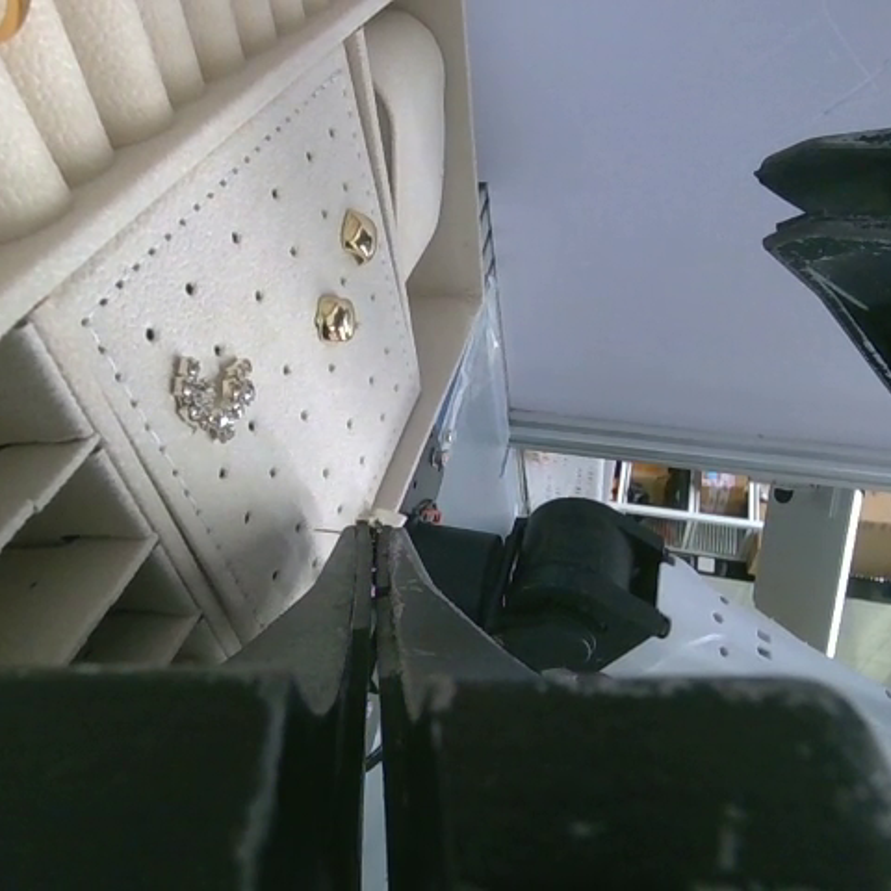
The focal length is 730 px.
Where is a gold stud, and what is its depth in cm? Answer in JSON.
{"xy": [361, 236], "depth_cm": 16.6}
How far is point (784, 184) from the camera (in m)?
0.17
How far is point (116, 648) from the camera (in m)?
0.12
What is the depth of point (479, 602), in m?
0.39
